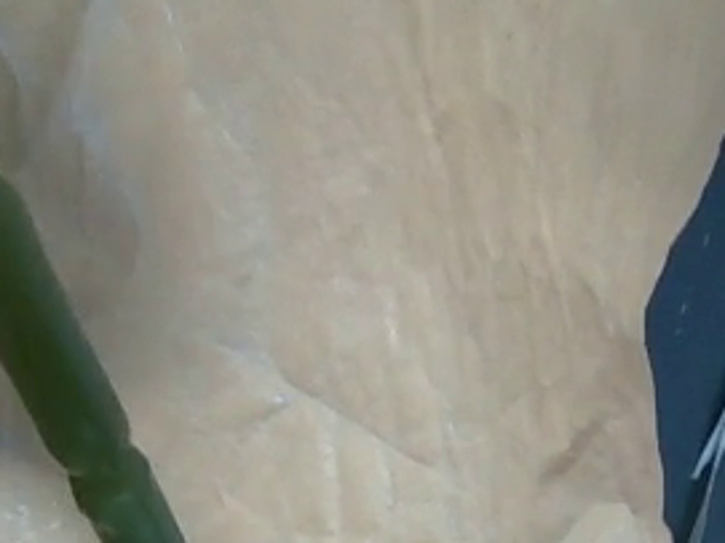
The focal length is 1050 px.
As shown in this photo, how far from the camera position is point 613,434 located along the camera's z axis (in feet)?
0.764

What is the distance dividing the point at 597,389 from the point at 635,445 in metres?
0.021

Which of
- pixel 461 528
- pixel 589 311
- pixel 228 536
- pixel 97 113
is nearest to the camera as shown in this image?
pixel 97 113

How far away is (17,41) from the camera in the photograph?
85 millimetres

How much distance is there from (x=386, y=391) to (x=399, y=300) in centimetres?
1.3

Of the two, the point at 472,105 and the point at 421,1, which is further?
the point at 472,105

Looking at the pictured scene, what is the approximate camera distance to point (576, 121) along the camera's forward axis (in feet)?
0.651

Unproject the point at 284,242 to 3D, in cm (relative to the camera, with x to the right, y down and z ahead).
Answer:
(-0.9, -0.3, 12.5)

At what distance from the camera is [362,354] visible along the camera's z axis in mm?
144

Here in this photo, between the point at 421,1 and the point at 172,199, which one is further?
the point at 421,1

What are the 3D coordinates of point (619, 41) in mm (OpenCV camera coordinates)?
(47, -43, 204)

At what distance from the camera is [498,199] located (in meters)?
0.176

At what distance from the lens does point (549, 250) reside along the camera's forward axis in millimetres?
203

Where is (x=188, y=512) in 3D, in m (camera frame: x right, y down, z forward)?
(-0.020, 0.028, 0.121)

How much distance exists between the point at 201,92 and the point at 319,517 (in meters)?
0.065

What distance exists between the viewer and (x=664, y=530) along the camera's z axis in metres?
0.252

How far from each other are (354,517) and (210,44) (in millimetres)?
75

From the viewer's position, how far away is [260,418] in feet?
0.422

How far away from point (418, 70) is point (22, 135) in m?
0.068

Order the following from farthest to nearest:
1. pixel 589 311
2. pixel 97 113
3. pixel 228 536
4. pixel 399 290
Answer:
1. pixel 589 311
2. pixel 399 290
3. pixel 228 536
4. pixel 97 113

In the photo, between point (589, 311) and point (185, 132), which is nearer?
point (185, 132)

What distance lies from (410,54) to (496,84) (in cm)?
2.9

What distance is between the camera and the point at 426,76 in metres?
0.145
